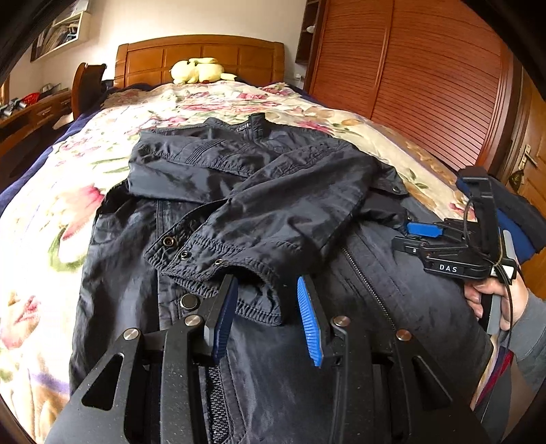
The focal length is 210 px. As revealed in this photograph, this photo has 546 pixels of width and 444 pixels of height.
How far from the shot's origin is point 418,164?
1.638 feet

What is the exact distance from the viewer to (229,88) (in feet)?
3.477

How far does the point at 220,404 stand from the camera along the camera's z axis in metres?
0.086

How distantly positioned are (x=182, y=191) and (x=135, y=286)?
128 mm

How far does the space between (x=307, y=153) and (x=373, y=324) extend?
0.305 meters

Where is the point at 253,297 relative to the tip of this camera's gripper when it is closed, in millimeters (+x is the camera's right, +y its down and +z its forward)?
(-11, 15, 17)

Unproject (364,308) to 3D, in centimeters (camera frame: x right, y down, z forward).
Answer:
(7.6, 6.3, 14.8)

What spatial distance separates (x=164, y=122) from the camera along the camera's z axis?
51.1 centimetres

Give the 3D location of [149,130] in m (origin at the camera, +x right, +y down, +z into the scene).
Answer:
(-0.236, -0.194, 0.335)

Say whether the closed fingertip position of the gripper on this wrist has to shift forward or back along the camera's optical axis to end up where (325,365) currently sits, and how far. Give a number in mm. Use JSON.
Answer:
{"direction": "back", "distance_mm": 70}

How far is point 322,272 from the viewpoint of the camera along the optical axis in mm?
170

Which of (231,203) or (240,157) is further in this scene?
(240,157)

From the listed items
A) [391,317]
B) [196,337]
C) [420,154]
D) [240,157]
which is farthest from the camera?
[420,154]

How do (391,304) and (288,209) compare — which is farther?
(288,209)

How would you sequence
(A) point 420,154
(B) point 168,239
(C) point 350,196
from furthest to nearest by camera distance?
(A) point 420,154, (C) point 350,196, (B) point 168,239

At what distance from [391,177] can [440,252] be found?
23.6cm

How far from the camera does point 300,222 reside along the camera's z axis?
196mm

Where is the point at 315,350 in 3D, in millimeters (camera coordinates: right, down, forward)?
(17, 44, 66)

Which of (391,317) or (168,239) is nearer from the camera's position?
(391,317)

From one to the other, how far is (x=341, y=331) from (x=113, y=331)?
145mm

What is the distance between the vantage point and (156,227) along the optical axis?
0.622 ft

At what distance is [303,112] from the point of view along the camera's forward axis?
76.7cm

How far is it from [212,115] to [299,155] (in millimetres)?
430

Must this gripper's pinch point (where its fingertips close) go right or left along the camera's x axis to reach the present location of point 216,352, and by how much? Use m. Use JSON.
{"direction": "left", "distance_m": 0.018}

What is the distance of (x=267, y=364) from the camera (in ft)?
0.356

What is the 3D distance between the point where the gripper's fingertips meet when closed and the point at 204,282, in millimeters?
54

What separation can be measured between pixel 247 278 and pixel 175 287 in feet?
0.189
